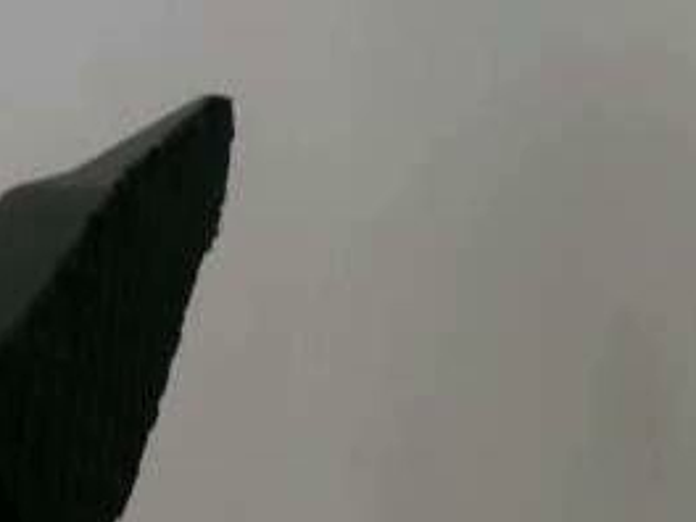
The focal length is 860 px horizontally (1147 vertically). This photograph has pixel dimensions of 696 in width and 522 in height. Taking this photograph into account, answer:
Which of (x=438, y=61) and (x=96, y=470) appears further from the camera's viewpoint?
(x=438, y=61)

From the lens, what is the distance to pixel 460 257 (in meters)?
0.376

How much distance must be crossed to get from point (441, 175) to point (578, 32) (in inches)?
2.96

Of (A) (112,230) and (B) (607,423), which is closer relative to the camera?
(A) (112,230)

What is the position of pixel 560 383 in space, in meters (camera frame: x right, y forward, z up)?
(0.096, 0.381, -0.041)

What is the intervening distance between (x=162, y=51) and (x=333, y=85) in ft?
0.240

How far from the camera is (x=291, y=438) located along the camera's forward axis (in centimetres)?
40.3

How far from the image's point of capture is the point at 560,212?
1.202 ft

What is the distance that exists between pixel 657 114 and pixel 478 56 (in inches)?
3.17

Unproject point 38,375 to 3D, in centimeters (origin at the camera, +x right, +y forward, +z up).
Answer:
(-2.9, 9.0, -0.8)

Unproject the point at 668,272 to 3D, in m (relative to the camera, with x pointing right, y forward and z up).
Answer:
(0.142, 0.365, -0.005)

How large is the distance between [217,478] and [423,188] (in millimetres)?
137

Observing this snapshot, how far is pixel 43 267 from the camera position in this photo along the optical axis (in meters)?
0.092

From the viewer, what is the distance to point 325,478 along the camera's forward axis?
404 millimetres

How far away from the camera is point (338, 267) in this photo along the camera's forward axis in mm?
384

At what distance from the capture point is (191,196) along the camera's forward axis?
0.117 metres

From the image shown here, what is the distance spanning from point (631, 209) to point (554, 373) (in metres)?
0.065

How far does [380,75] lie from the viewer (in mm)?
365

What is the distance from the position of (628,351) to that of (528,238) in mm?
60

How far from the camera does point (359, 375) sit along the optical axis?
39.3 cm
